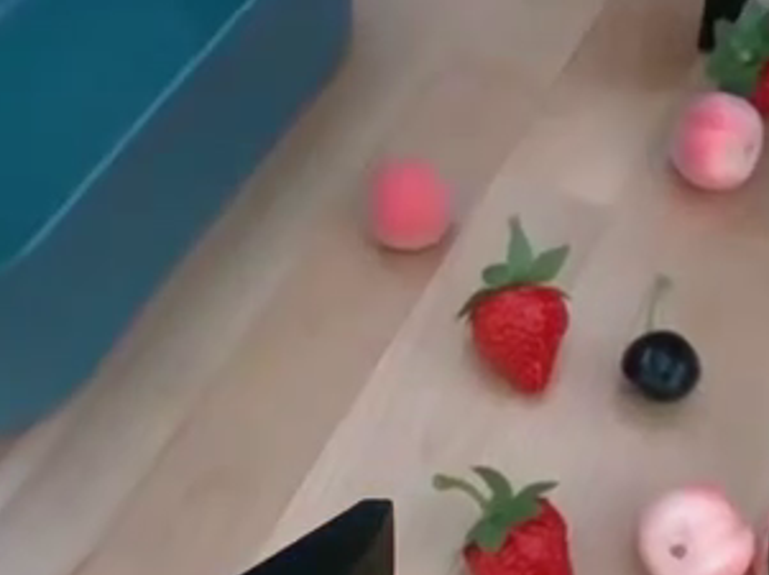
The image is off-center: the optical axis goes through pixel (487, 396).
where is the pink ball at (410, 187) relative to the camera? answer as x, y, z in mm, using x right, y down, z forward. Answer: -27, -74, 291
